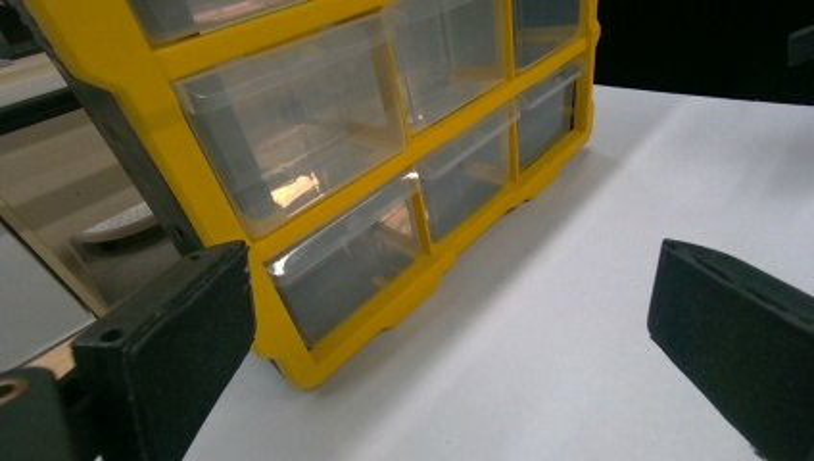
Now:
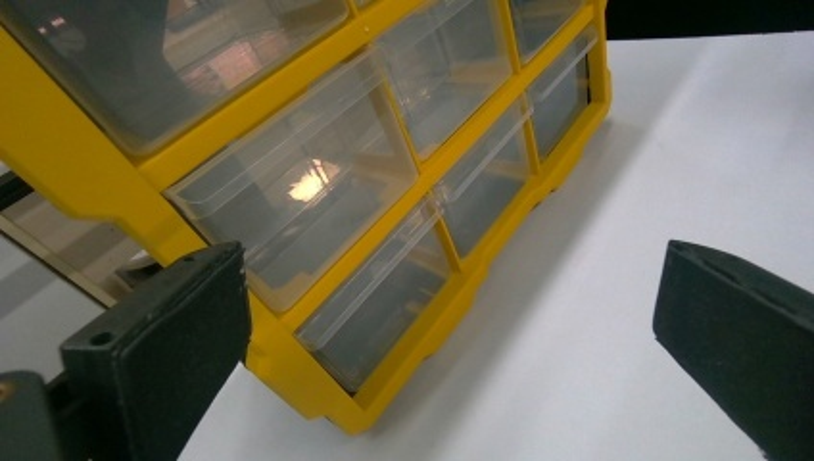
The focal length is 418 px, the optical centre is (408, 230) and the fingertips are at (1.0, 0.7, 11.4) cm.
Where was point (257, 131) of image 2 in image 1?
[270, 52]
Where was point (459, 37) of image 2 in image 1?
[462, 35]
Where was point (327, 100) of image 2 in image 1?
[336, 45]
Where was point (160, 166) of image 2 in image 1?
[173, 56]
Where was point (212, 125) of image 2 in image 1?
[229, 34]
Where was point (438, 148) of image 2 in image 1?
[428, 127]
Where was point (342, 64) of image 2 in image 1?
[355, 18]
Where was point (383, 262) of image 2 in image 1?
[360, 217]
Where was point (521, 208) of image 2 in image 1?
[495, 208]
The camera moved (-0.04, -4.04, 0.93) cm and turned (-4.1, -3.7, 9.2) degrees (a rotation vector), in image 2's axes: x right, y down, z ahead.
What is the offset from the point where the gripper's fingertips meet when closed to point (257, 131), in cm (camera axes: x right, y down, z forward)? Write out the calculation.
In image 1: (270, 52)
Lens distortion: small
With the camera's turn undone = (270, 52) rotated by (4.1, 3.7, -9.2) degrees = (266, 43)
Disparity in y = 43 - 131 = -88 px
Pixels from centre = 43 - 230 = -187 px
Depth = (focal length * move down - pixels from centre * move ahead) / disparity = (418 * (-4.04) - (-187) * 0.93) / (-88) = (-1688.72 - (-173.91)) / (-88) = -1514.81 / (-88) = 17.2 cm
Right of the camera = (x - centre x) * depth / focal length = (257 - 408) * 17.2 / 418 = -6.2 cm
Down from the camera = (y - centre y) * depth / focal length = (131 - 230) * 17.2 / 418 = -4.1 cm
Offset = (right, down, depth) - fingertips = (-6.2, -4.1, 17.2) - (1.0, 0.7, 11.4) = (-7.2, -4.8, 5.8) cm
Between the fingers? no
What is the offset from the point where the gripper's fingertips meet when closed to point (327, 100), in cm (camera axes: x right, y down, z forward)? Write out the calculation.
In image 1: (336, 45)
Lens distortion: small
With the camera's turn undone = (336, 45) rotated by (4.1, 3.7, -9.2) degrees = (330, 23)
Disparity in y = 23 - 100 = -77 px
Pixels from centre = 23 - 230 = -207 px
Depth = (focal length * move down - pixels from centre * move ahead) / disparity = (418 * (-4.04) - (-207) * 0.93) / (-77) = (-1688.72 - (-192.51)) / (-77) = -1496.21 / (-77) = 19.4 cm
Right of the camera = (x - centre x) * depth / focal length = (327 - 408) * 19.4 / 418 = -3.8 cm
Down from the camera = (y - centre y) * depth / focal length = (100 - 230) * 19.4 / 418 = -6.0 cm
Offset = (right, down, depth) - fingertips = (-3.8, -6.0, 19.4) - (1.0, 0.7, 11.4) = (-4.8, -6.7, 8.0) cm
Between the fingers? no
